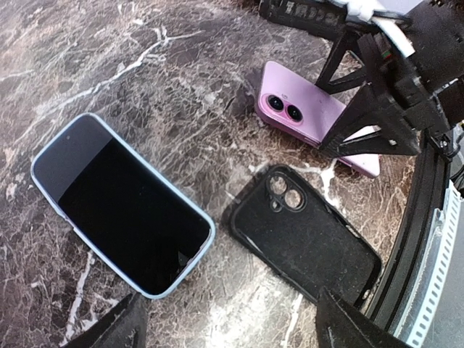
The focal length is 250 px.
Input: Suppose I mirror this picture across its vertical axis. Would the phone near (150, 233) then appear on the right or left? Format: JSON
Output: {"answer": "right"}
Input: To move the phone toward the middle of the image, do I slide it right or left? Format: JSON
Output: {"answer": "right"}
